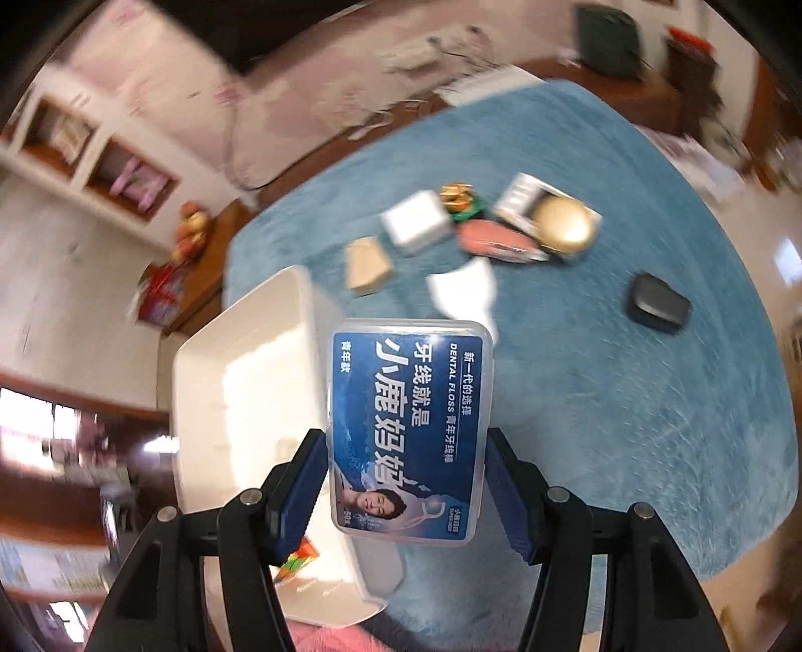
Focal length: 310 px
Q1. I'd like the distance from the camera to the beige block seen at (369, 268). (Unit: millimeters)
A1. It's about 307 mm away.

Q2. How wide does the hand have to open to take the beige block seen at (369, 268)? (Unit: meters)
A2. It's about 0.048 m across.

